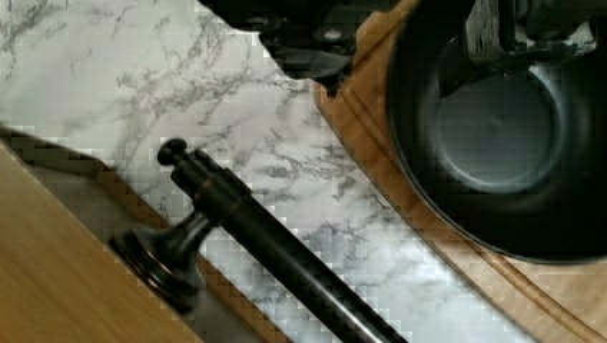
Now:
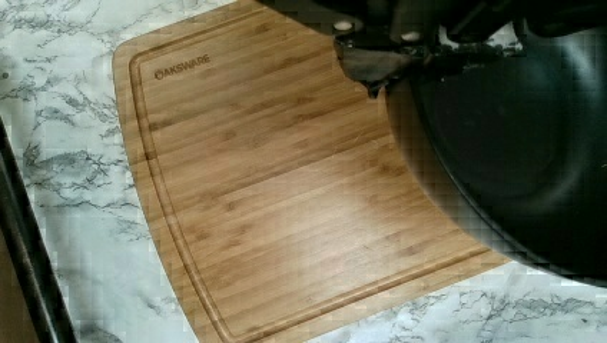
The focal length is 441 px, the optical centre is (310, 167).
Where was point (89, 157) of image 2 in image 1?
[335, 229]
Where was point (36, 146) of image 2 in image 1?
hidden
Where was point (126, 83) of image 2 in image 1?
[349, 117]
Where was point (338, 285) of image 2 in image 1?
out of view
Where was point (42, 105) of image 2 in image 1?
hidden
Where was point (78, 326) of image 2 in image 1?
out of view
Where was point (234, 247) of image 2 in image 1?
hidden
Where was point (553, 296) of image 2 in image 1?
out of view
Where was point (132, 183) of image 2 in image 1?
[402, 236]
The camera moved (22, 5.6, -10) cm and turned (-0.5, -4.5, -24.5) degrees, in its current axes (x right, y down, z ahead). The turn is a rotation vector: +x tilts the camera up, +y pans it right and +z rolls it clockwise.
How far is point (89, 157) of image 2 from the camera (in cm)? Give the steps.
Match in image 1: (335, 229)
Lens distortion: small
Without the rotation = (335, 229) rotated by (0.5, 4.5, 24.5) degrees = (341, 238)
Parallax in x = 341 - 89 = 252 px
Pixels from centre = 341 - 310 = 31 px
Depth = (focal length · move right - pixels from centre · move ahead) / parallax = (441 · 22 - 31 · (-10)) / 252 = (9702 - (-310)) / 252 = 10012 / 252 = 39.7 cm
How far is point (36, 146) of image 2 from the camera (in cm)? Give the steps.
Match in image 1: hidden, so can't triangulate
Estimated depth ≈ 40.1 cm
